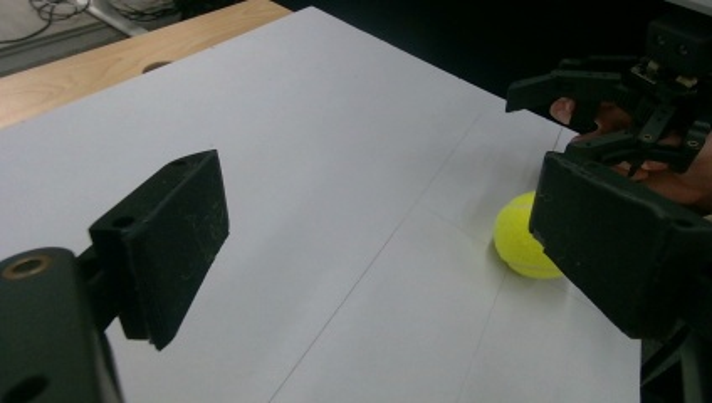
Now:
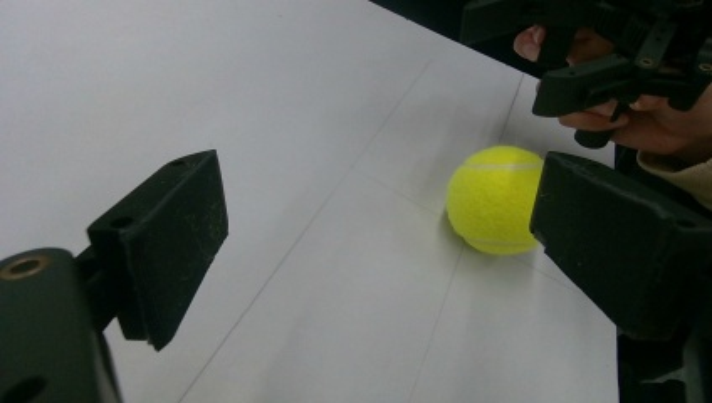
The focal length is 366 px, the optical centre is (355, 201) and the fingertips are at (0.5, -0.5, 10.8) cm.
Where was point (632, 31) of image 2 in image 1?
[642, 108]
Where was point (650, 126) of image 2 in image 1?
[670, 179]
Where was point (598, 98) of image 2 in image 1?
[611, 161]
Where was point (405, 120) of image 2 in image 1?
[459, 164]
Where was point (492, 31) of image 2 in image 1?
[531, 102]
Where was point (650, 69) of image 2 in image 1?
[650, 143]
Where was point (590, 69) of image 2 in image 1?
[603, 141]
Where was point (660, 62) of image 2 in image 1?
[659, 137]
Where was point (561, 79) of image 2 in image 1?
[580, 148]
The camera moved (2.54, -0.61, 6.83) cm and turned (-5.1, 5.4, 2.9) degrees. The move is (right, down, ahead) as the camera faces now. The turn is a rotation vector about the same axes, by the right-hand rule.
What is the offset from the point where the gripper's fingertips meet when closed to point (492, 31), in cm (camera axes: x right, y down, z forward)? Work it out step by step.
Same point in image 1: (531, 102)
Lens distortion: small
Without the rotation = (531, 102) rotated by (5.1, -5.4, -2.9) degrees = (489, 63)
Shift in y = 63 - 31 = 32 px
Pixels from centre = 63 - 201 = -138 px
Depth = (focal length × move down - pixels from centre × move ahead) / shift = (366 × (-0.61) - (-138) × 6.83) / 32 = (-223.26 - (-942.54)) / 32 = 719.28 / 32 = 22.5 cm
Right of the camera ≈ 8.5 cm
Down from the camera ≈ -10.6 cm
From the fingertips = (right, down, depth) - fingertips = (8.5, -10.6, 22.5) - (0.5, -0.5, 10.8) = (8.0, -10.1, 11.7) cm
Between the fingers? no
